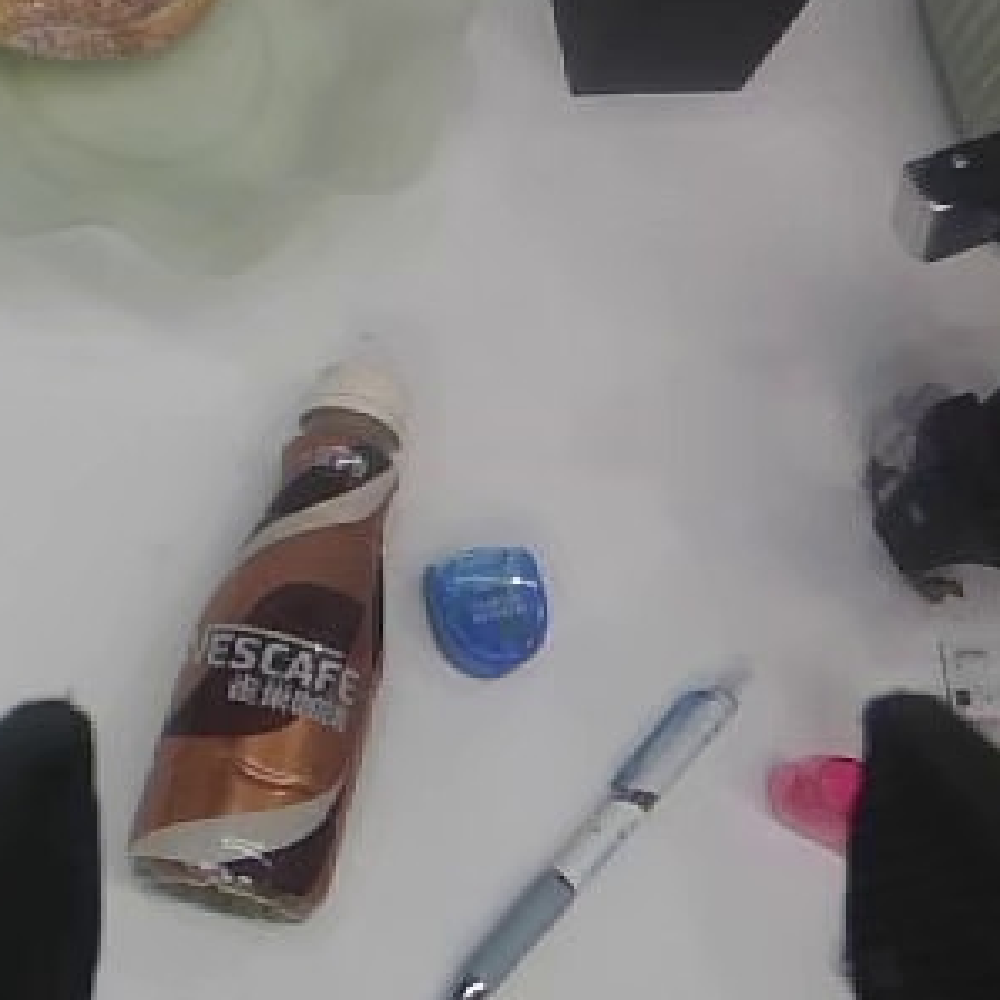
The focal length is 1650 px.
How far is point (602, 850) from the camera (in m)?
0.51
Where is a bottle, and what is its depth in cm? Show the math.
Location: (280, 679)
Edge pixels: (220, 903), (356, 359)
Size in the image = √((356 - 220)² + (903 - 359)²) = 561 px
True size ≈ 16.7 cm
Depth = focal length × true size / size in the image = 1650 × 16.7 / 561 = 49.1 cm
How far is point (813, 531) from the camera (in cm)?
57.7
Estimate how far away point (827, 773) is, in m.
0.51
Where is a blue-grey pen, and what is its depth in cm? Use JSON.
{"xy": [703, 713], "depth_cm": 53.5}
